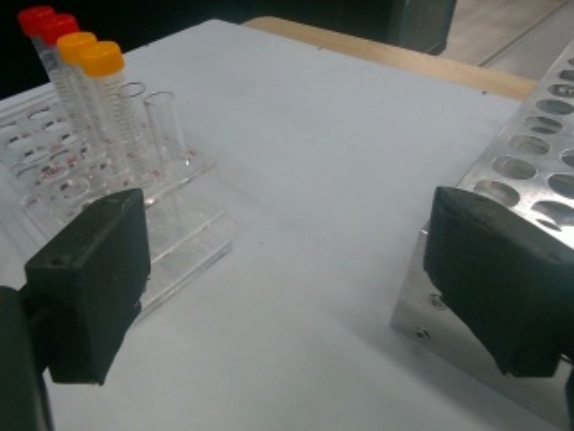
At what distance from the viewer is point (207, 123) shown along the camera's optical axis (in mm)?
368

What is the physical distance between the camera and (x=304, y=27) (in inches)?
23.55

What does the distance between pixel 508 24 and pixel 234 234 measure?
2819 millimetres

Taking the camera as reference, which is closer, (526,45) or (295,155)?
(295,155)

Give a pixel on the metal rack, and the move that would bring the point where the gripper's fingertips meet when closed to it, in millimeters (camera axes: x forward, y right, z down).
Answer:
(571,162), offset (80, 133, -31)

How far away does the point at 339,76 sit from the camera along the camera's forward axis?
1.410 feet

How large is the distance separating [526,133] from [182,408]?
0.726 ft

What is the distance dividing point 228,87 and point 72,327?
1.276ft

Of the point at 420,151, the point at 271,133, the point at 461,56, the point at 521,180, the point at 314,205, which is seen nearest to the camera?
the point at 521,180

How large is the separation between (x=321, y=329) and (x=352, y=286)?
0.034 m

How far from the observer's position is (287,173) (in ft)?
1.019

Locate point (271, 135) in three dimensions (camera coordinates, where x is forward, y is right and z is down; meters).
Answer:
(0.350, -0.014, -0.072)

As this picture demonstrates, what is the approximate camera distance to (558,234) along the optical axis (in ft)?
0.523

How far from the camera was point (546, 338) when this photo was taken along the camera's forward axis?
7.4 centimetres

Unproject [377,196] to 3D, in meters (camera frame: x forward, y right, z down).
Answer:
(0.288, 0.065, -0.014)

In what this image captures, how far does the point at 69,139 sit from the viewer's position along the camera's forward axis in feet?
0.756

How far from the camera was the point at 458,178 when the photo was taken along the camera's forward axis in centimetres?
30.1

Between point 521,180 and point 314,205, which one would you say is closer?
point 521,180
